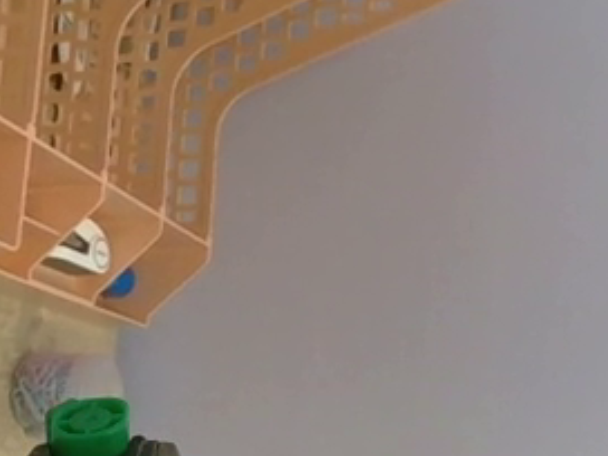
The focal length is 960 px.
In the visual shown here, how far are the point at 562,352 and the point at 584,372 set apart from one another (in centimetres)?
2.0

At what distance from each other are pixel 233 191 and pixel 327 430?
0.22 meters

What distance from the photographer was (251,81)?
74.0 centimetres

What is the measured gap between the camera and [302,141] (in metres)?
0.81

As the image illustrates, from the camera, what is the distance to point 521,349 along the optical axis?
0.70 metres

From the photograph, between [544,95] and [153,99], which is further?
[544,95]

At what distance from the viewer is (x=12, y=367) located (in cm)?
61.6

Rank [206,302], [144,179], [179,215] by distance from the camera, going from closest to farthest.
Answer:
[144,179]
[179,215]
[206,302]

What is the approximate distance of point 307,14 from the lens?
0.74 m

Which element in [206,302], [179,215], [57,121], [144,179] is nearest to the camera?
[57,121]

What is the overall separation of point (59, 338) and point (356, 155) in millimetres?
280

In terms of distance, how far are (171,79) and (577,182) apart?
0.30m

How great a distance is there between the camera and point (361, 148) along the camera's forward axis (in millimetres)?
791

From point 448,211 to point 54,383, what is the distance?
325 mm

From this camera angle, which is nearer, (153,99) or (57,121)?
(57,121)

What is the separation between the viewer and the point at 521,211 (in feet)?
2.41

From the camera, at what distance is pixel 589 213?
2.360 ft

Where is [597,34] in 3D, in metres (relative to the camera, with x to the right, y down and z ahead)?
(0.212, -0.141, 0.758)

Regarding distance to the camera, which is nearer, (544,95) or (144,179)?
(144,179)

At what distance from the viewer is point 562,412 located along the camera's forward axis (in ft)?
2.24

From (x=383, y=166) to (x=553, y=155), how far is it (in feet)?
0.41

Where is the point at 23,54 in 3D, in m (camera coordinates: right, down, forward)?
(-0.152, -0.094, 0.511)

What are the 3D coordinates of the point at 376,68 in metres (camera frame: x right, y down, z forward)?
(0.055, -0.128, 0.808)
